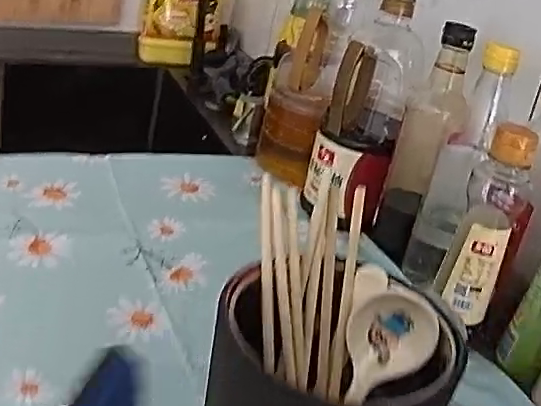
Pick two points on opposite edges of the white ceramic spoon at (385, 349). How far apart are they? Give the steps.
Real span ≈ 3.9 cm
Opposite edges: (358, 305), (402, 377)
Apparent span = sqrt((402 - 358)^2 + (377 - 305)^2) = 84 px
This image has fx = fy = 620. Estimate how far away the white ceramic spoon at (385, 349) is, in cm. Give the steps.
Distance from the camera = focal length * real span / apparent span = 620 * 3.9 / 84 = 28.8 cm
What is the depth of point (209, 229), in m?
0.602
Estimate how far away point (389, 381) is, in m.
0.284
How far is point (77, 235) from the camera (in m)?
0.533
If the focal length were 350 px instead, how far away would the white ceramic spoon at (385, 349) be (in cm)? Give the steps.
Distance from the camera = focal length * real span / apparent span = 350 * 3.9 / 84 = 16.2 cm
